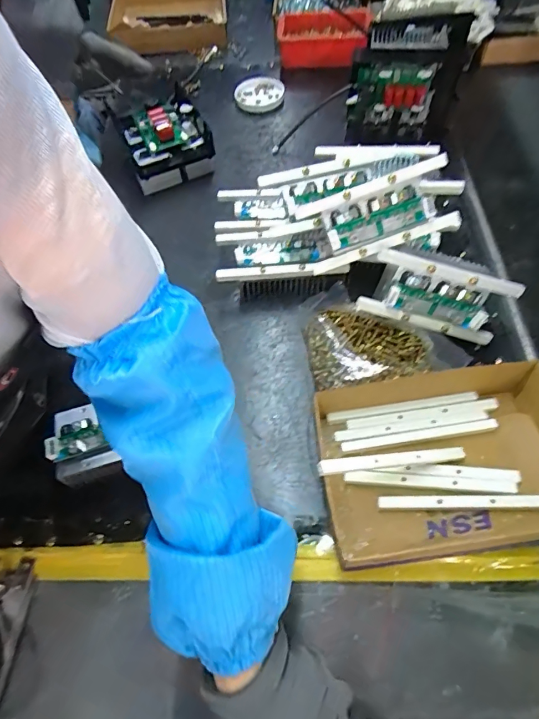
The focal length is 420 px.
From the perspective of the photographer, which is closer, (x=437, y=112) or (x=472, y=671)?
(x=472, y=671)

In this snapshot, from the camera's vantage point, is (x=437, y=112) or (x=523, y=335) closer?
(x=523, y=335)

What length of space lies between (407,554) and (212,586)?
26.3 centimetres

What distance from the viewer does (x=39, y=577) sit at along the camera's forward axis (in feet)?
1.51

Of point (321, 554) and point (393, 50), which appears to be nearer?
point (321, 554)

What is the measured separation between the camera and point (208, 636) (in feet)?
0.85

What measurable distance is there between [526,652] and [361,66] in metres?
0.85

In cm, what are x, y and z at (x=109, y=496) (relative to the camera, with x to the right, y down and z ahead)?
(-18.3, 15.6, 48.4)

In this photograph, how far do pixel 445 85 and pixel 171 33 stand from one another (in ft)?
2.13

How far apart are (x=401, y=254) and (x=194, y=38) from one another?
2.782 ft

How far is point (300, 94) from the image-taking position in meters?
0.90

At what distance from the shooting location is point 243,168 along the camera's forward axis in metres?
0.80

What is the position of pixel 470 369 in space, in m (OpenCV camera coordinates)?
(0.229, 0.012, 0.481)

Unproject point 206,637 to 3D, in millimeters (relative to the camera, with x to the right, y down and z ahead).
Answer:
(-39, 171, 261)

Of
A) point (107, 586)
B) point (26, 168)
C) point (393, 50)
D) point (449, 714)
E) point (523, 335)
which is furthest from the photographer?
point (393, 50)

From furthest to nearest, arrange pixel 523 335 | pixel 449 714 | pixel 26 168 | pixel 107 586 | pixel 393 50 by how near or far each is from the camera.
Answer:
pixel 393 50, pixel 523 335, pixel 107 586, pixel 449 714, pixel 26 168

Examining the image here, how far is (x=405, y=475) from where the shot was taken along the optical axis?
0.47m

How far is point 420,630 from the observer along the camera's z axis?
16.22 inches

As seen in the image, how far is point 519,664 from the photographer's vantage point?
0.40 m

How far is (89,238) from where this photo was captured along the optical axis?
0.23 metres

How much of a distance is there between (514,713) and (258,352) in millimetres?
453

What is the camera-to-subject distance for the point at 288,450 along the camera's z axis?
20.17 inches

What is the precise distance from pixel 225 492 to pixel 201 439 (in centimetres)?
4.0
